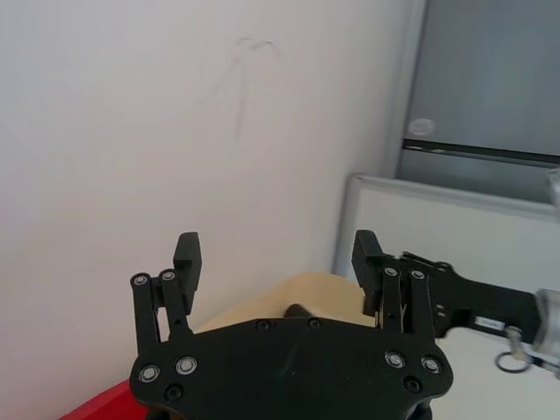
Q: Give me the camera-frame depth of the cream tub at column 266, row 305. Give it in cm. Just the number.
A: 66.3
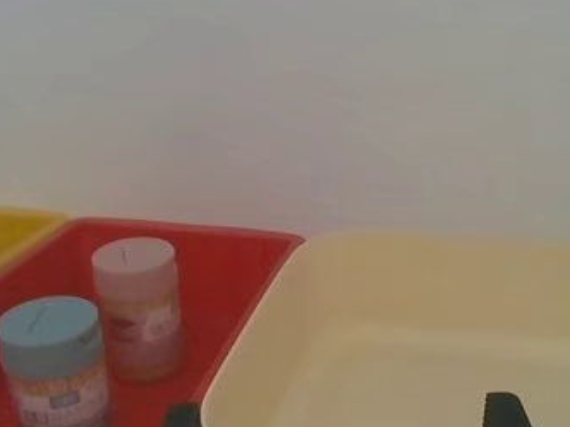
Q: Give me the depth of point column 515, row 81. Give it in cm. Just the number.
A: 46.4
